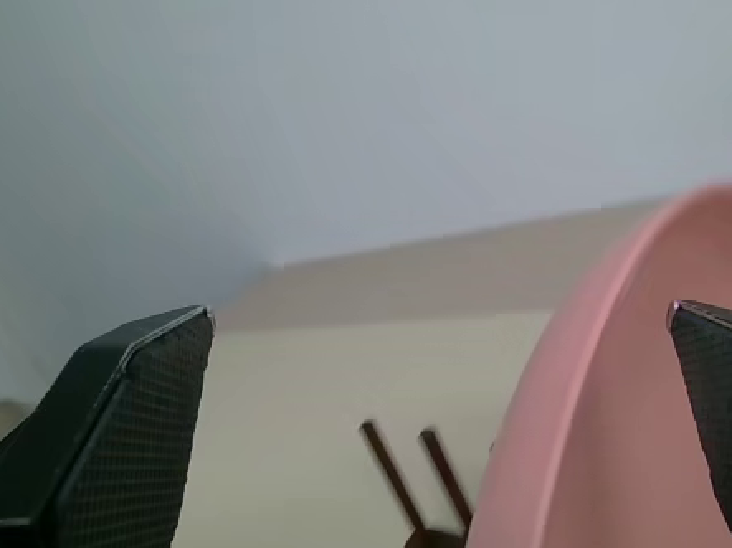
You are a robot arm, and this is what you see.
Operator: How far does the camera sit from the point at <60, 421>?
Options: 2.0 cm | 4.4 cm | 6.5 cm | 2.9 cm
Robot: 6.5 cm
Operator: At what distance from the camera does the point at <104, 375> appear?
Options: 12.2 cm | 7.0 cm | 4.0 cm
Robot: 7.0 cm
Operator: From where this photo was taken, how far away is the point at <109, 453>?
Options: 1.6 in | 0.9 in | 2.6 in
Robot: 2.6 in
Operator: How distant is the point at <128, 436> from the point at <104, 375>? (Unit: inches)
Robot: 0.3 in
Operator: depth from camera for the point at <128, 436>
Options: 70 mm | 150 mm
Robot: 70 mm
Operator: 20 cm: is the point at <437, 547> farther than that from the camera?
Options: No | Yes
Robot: Yes
